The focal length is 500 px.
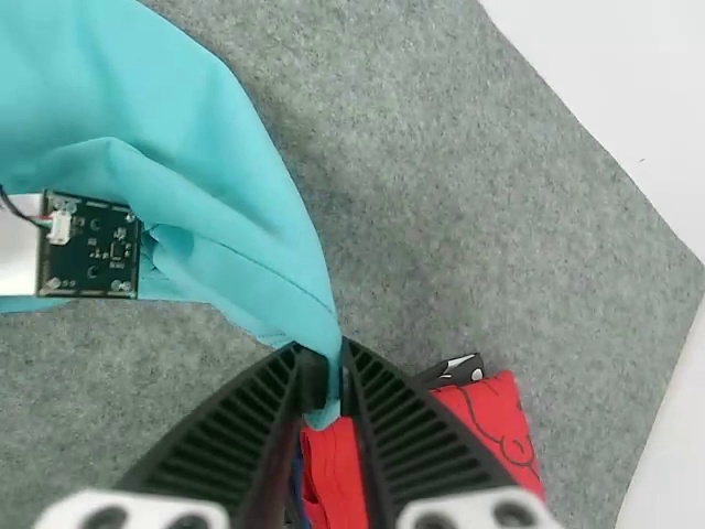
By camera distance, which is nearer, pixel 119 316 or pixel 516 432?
pixel 119 316

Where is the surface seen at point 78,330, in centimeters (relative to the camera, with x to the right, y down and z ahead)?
(-15.5, 3.5, 27.1)

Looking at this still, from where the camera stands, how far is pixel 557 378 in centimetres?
44.2

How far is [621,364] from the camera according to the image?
0.482 m

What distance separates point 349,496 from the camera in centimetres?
29.0

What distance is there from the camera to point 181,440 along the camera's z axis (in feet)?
0.291

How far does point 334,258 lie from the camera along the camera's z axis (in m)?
0.341

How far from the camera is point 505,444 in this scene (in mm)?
358

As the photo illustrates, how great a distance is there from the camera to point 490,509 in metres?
0.074

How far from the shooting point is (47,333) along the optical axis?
10.44 inches

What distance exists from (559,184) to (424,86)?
0.157 m

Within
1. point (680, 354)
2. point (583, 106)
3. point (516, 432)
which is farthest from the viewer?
point (680, 354)

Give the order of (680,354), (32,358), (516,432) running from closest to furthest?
(32,358) < (516,432) < (680,354)

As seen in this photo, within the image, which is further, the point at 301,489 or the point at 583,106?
the point at 583,106

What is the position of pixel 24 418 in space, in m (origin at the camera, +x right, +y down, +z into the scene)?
(-0.178, 0.080, 0.260)

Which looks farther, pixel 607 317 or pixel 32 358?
pixel 607 317

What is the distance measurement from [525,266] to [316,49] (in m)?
0.241

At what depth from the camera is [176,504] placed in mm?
73

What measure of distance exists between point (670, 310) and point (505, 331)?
9.02 inches

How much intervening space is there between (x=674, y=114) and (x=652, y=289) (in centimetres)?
17.6

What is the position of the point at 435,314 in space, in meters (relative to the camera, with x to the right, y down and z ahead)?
(0.055, 0.038, 0.380)

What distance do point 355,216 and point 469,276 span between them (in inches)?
4.35

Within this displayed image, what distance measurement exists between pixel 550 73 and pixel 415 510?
0.438 metres
